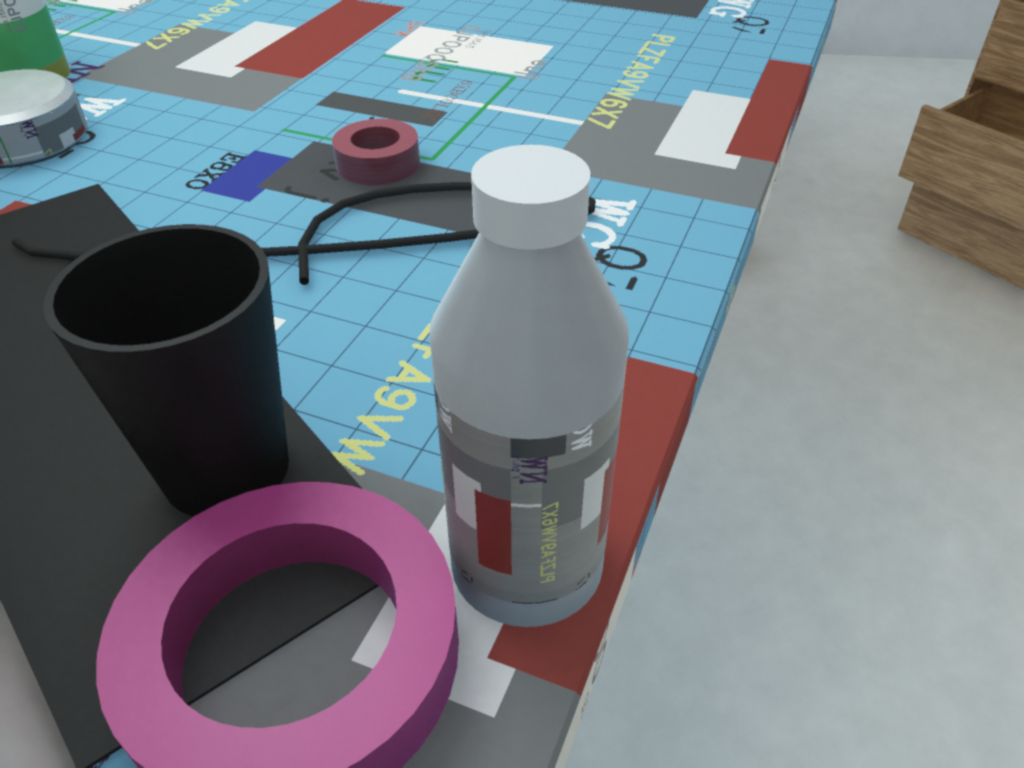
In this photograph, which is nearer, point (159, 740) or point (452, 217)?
point (159, 740)

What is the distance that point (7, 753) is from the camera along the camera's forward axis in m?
0.19

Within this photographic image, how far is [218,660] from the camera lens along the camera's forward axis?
290 mm

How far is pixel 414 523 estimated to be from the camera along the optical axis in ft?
0.99

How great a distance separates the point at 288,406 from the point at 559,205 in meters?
0.22

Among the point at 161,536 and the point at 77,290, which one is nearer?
the point at 77,290

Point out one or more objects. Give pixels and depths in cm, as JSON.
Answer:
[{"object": "cup", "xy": [189, 383], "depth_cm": 27.7}]

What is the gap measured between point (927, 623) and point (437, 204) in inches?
39.22

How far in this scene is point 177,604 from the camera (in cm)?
28.3

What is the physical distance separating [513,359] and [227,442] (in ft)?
0.45

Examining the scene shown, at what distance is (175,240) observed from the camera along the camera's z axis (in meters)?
0.32

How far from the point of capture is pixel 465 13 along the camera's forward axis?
76.1 centimetres

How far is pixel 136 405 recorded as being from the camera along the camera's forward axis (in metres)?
0.28

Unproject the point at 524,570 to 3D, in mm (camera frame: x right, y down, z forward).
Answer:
(4, 62, 277)

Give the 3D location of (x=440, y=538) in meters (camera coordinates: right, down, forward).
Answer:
(-0.028, 0.061, 0.330)

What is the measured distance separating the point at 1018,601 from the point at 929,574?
4.65 inches

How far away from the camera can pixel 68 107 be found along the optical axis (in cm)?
55.9
